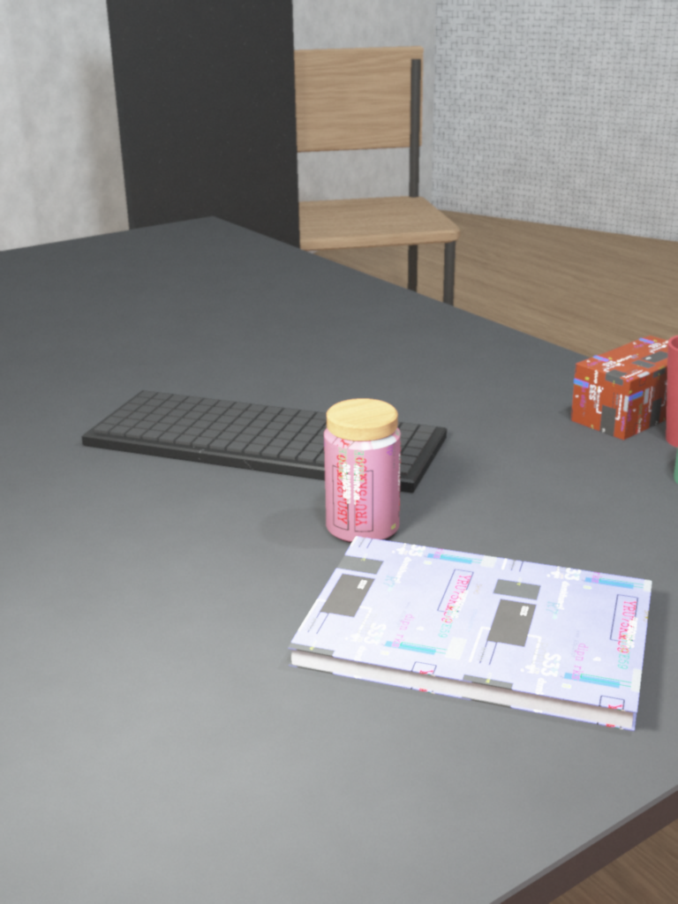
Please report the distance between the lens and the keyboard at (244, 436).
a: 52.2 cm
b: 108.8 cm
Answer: b
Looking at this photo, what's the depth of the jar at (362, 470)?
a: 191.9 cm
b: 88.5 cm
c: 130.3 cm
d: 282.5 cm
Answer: b
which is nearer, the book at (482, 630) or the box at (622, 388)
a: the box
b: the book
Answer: b
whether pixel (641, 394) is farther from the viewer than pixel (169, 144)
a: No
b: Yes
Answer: a
